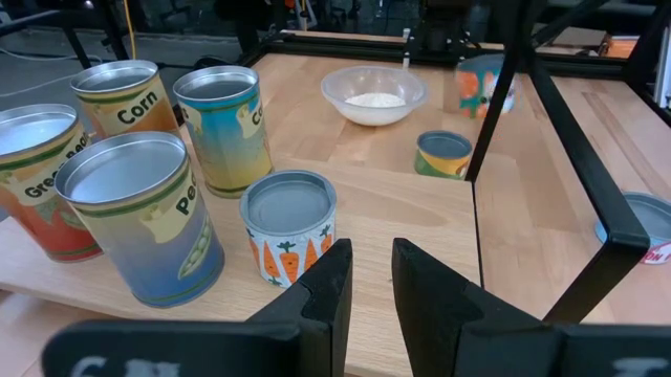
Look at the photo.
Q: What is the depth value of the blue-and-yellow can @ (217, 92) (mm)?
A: 274 mm
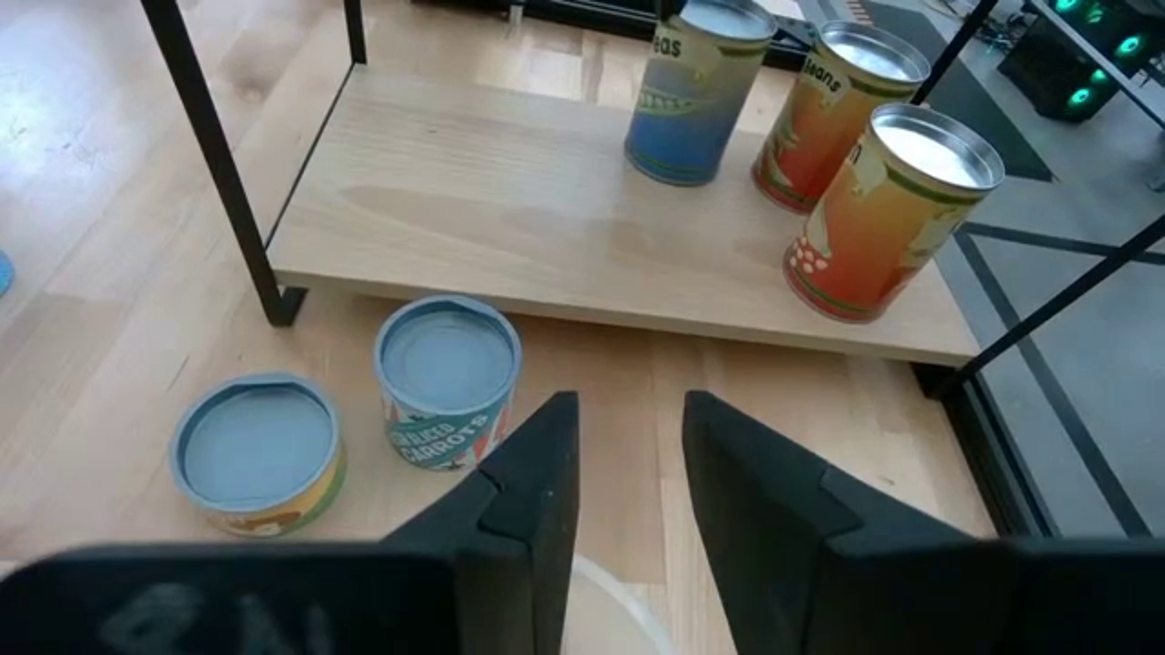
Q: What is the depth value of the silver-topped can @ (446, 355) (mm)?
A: 268 mm
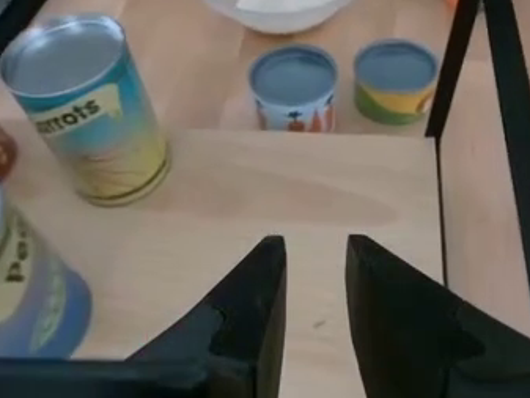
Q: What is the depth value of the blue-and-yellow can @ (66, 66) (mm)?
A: 263 mm
